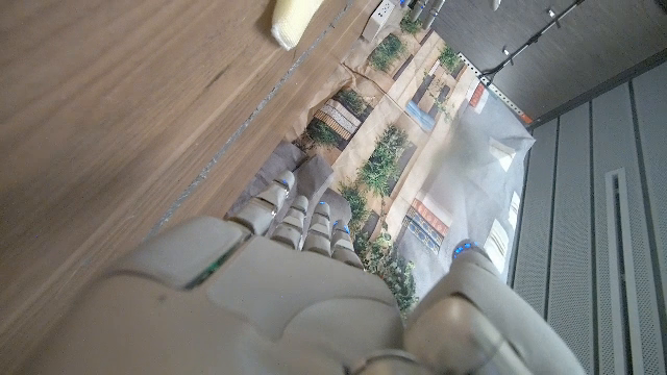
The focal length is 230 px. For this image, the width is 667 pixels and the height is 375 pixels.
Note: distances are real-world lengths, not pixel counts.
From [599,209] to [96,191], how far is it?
6.657ft

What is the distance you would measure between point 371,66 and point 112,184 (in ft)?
2.63

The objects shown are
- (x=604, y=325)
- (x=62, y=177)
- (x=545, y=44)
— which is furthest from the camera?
(x=545, y=44)

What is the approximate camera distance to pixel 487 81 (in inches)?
77.07

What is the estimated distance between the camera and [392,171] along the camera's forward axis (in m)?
0.71

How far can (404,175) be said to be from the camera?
71.7cm

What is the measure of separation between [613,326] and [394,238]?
1231mm

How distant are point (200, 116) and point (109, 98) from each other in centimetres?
9.0

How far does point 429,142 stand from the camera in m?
0.79

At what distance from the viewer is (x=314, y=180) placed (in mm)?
612

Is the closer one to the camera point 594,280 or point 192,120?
point 192,120

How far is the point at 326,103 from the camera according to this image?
0.69 m

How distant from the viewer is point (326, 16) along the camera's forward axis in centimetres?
38.0

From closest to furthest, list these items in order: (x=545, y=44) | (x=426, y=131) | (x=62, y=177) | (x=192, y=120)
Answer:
(x=62, y=177), (x=192, y=120), (x=426, y=131), (x=545, y=44)

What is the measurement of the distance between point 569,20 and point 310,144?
6.595 ft

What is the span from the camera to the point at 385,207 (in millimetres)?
658

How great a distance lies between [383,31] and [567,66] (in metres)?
1.71

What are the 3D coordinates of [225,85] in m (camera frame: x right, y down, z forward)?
(-0.111, -0.100, 0.228)

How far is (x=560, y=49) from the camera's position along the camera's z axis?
1620mm

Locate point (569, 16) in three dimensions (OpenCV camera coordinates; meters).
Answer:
(1.482, -1.061, 1.484)

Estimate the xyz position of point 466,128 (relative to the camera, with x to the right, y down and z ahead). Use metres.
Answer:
(0.489, -0.235, 0.882)

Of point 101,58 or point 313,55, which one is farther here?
point 313,55

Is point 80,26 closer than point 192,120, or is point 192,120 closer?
point 80,26
